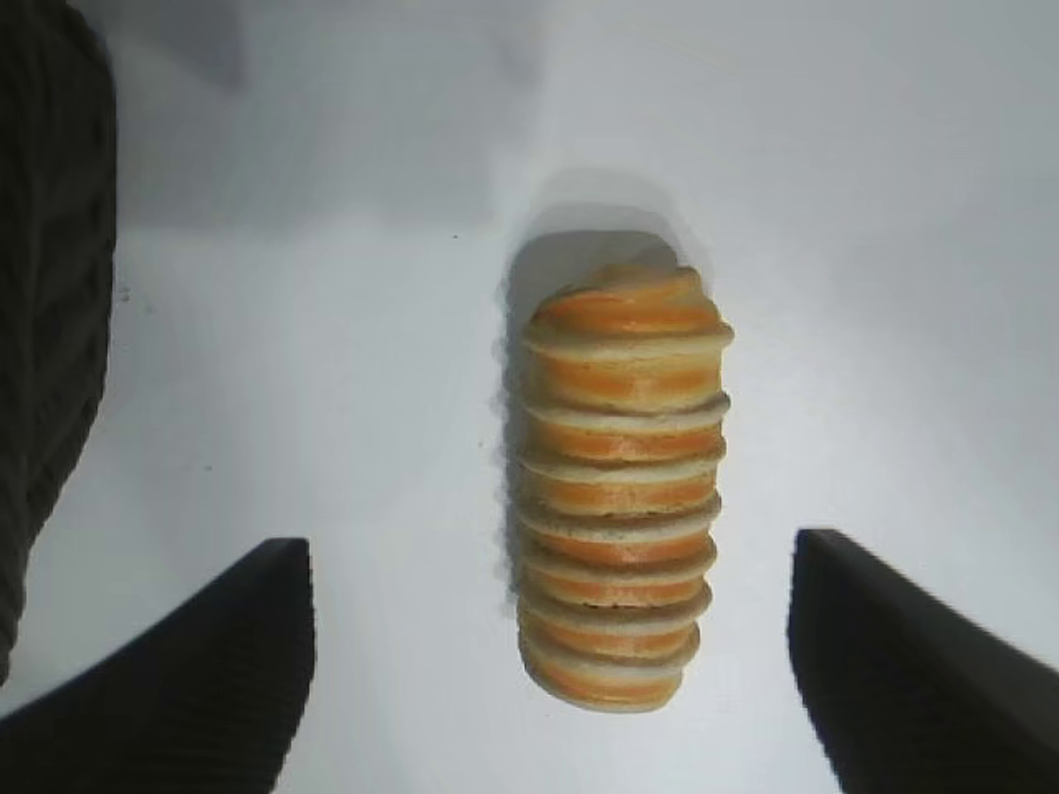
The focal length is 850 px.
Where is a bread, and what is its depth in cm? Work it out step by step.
Position in the image: (626, 404)
Edges: (519, 484), (714, 491)
Apparent size = √((714 − 519)² + (491 − 484)²) = 195 px
Real size ≈ 5.7 cm
Distance = focal length × real size / apparent size = 850 × 5.7 / 195 = 24.8 cm
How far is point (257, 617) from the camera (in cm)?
10.0
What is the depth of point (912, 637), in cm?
8.8
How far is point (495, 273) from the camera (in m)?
0.268
